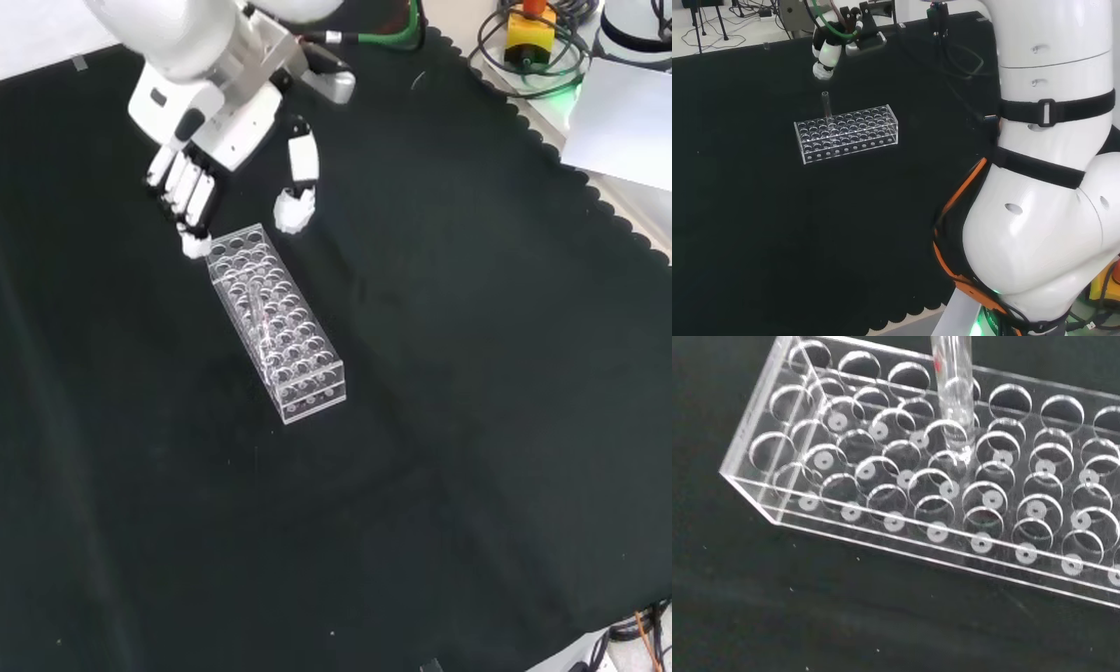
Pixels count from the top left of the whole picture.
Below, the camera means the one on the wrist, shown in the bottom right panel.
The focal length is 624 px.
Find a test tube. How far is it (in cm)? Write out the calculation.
Pixel: (949, 353)
Edges: (934, 361), (971, 357)
Size in the image = sqrt((971 - 934)^2 + (361 - 357)^2) = 37 px
Real size: about 1.5 cm
Distance from the camera = focal length * real size / size in the image = 624 * 1.5 / 37 = 25.3 cm
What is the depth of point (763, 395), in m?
0.28
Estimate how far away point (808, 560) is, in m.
0.33
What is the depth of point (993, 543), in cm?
32.8
